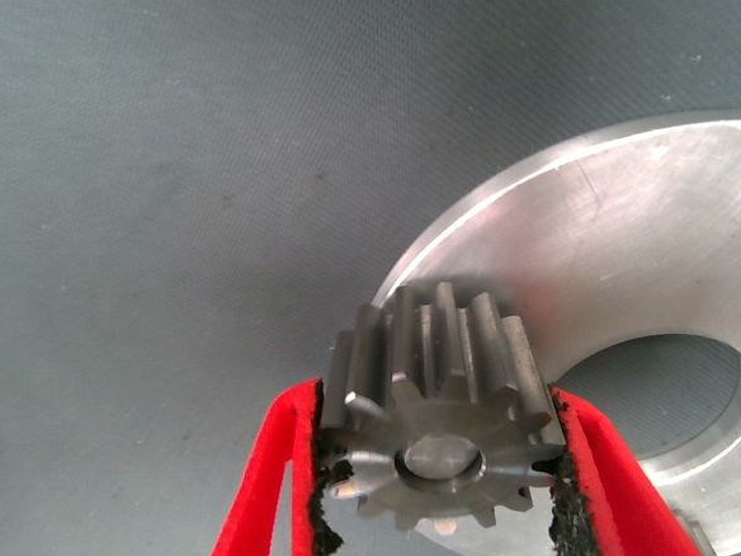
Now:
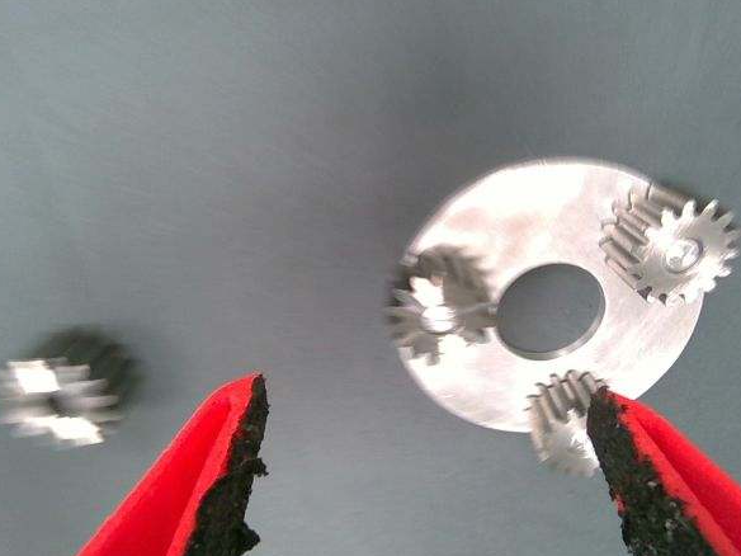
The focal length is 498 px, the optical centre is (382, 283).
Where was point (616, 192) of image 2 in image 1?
out of view
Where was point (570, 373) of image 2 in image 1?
hidden
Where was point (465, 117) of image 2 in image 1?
[541, 34]
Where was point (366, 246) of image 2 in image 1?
[305, 290]
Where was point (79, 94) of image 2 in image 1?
out of view
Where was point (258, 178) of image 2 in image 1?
[73, 138]
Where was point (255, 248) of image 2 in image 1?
[88, 275]
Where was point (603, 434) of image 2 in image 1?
on the gripper
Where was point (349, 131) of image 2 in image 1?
[271, 45]
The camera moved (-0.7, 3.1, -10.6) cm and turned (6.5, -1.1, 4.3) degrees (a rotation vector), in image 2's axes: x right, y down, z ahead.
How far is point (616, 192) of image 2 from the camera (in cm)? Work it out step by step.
Match in image 1: out of view, so can't triangulate
Depth by eye ≈ 20.1 cm
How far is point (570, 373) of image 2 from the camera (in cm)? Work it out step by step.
Match in image 1: hidden, so can't triangulate
Depth by eye ≈ 23.5 cm
